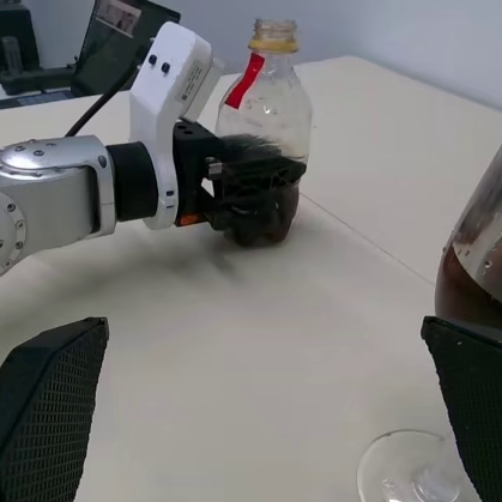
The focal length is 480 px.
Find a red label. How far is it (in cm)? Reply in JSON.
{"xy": [256, 60], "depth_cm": 31.3}
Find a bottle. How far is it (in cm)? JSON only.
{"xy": [265, 107], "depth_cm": 31.9}
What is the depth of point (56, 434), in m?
0.073
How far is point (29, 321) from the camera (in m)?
0.306
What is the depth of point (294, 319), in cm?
31.7
